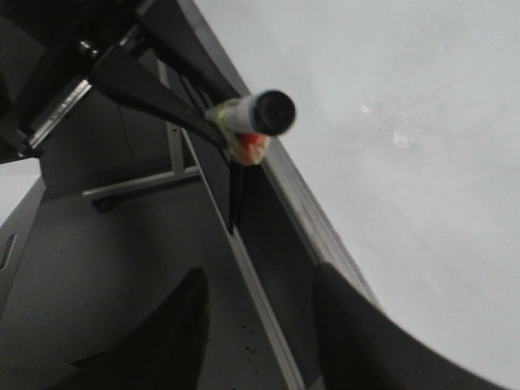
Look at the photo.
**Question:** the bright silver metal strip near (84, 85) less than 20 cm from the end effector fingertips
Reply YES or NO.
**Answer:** YES

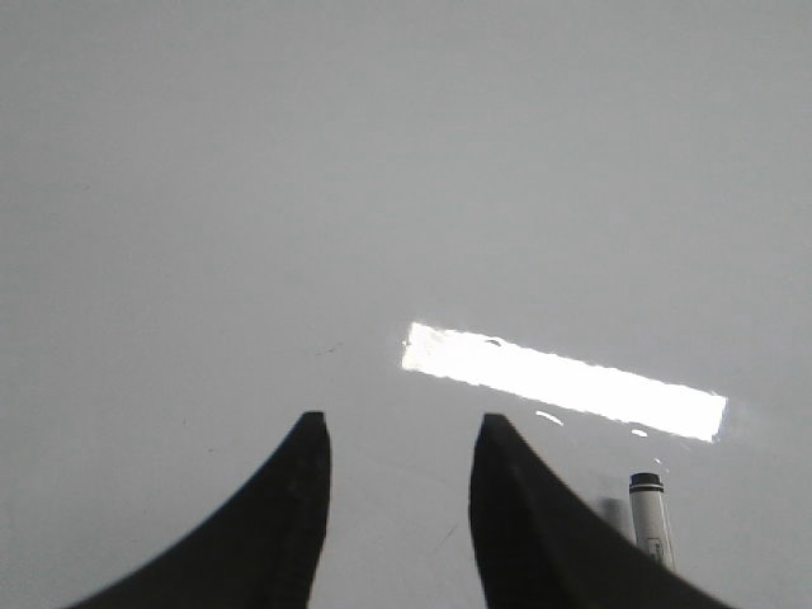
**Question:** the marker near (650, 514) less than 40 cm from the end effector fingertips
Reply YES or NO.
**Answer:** YES

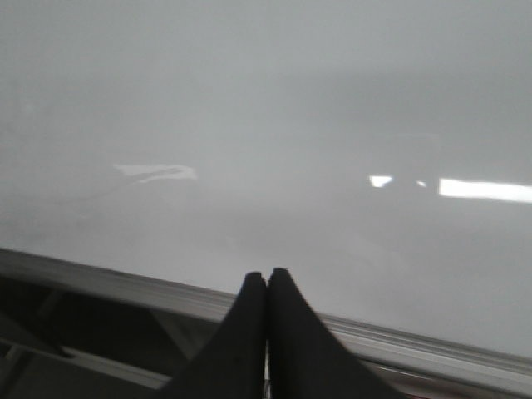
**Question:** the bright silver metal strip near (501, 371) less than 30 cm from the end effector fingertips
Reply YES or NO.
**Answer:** YES

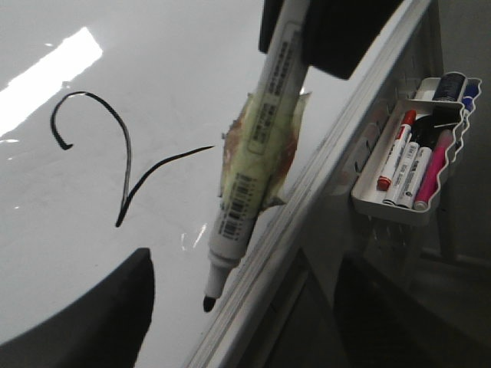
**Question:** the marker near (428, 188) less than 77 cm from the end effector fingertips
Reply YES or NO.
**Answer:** YES

